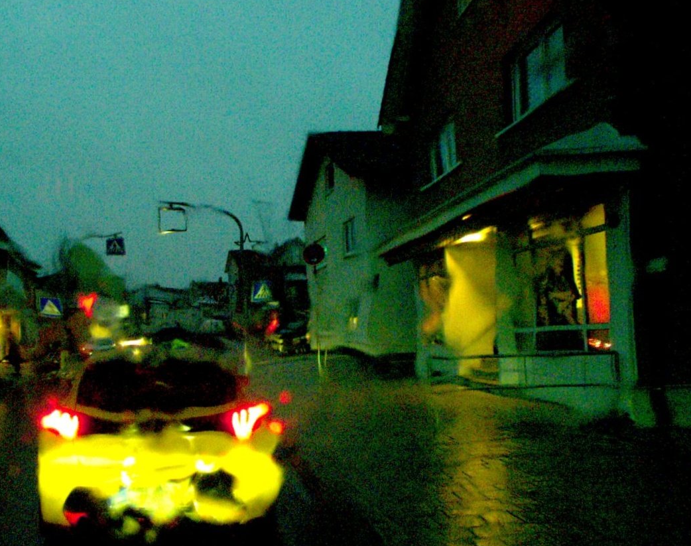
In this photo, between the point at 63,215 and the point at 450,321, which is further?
the point at 63,215

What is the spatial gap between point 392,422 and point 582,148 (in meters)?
4.29

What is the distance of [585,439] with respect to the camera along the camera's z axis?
8253mm

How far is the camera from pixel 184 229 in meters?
21.8

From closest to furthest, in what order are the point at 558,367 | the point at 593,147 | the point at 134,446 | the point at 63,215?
the point at 134,446 → the point at 593,147 → the point at 558,367 → the point at 63,215

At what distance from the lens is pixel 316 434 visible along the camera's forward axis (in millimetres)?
9069

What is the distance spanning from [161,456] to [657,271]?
747 cm

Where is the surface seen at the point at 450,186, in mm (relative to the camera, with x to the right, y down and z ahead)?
(2135, -1882, 15768)

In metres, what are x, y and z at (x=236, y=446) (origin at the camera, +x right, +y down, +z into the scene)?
(-0.75, 1.17, 4.33)

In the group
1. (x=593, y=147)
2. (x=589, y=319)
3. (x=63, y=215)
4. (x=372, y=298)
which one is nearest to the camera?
(x=593, y=147)

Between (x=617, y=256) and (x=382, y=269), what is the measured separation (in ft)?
41.7

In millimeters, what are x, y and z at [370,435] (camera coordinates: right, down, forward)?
(283, 2134, 8820)

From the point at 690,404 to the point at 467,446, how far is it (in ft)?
11.1

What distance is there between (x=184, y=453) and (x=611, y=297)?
290 inches

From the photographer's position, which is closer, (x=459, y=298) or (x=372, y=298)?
(x=459, y=298)

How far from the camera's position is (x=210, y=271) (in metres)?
21.8

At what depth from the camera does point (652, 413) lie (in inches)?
376

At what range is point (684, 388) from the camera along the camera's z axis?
9697 millimetres

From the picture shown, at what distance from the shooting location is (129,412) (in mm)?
4087

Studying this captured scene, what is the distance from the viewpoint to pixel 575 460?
716 cm

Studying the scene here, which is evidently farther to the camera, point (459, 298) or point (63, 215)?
point (63, 215)

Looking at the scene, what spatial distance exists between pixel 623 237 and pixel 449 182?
253 inches

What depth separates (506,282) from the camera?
12.6 m
